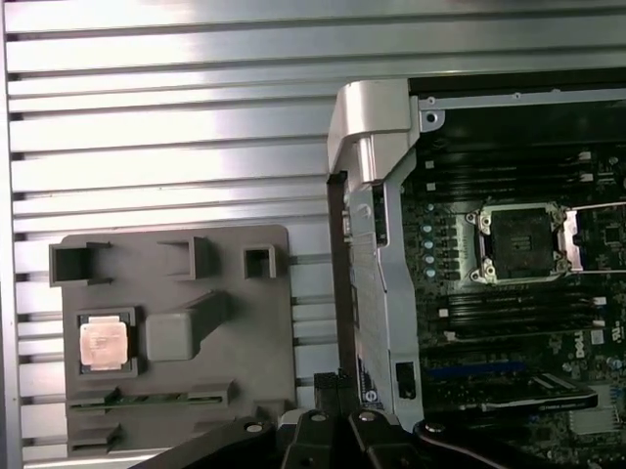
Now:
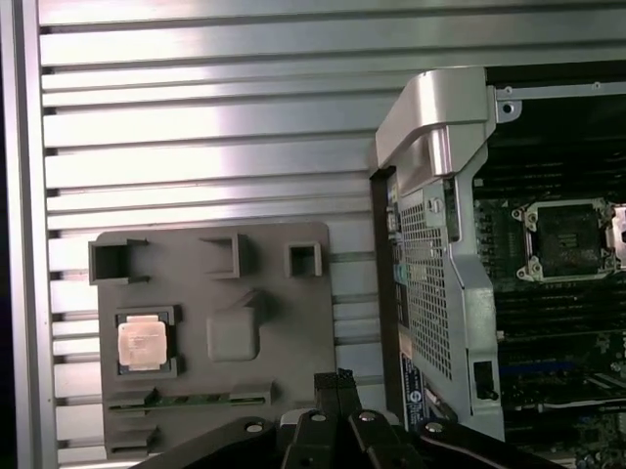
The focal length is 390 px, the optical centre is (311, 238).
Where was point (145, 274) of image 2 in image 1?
[108, 275]
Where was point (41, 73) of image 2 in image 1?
[7, 80]
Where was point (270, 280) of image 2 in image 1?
[230, 282]
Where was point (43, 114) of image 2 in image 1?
[10, 120]
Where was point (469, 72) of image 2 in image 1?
[392, 83]
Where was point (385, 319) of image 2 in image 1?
[341, 320]
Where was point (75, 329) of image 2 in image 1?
[41, 330]
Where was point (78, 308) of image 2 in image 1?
[45, 309]
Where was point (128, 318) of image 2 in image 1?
[90, 318]
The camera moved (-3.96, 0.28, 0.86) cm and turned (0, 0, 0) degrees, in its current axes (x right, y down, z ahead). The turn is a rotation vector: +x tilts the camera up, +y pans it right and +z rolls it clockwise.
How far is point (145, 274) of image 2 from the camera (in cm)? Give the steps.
Same point in image 1: (108, 275)
Lens distortion: small
With the camera's turn undone = (108, 275) rotated by (0, 0, 0) degrees = (108, 275)
Parallax in x = 108 - 145 = -37 px
Pixels from centre = 108 - 311 = -203 px
Depth = (focal length * move right - pixels from centre * move ahead) / parallax = (390 * (-3.96) - (-203) * 0.86) / (-37) = (-1544.4 - (-174.58)) / (-37) = -1369.82 / (-37) = 37.0 cm
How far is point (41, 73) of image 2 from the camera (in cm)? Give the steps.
Same point in image 1: (7, 80)
Lens distortion: small
With the camera's turn undone = (7, 80) rotated by (0, 0, 0) degrees = (7, 80)
Parallax in x = 7 - 41 = -34 px
Pixels from centre = 7 - 311 = -304 px
Depth = (focal length * move right - pixels from centre * move ahead) / parallax = (390 * (-3.96) - (-304) * 0.86) / (-34) = (-1544.4 - (-261.44)) / (-34) = -1282.96 / (-34) = 37.7 cm
